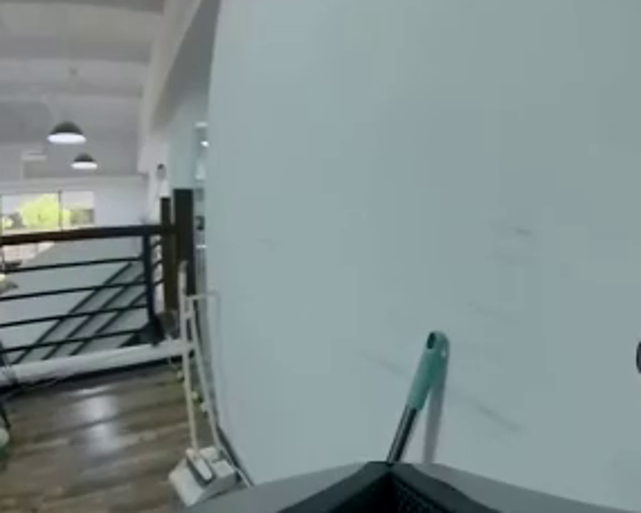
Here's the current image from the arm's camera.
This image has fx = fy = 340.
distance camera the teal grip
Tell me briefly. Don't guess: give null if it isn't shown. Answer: Maybe 36.9 cm.
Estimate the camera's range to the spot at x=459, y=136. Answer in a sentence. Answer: I'd estimate 35.7 cm.
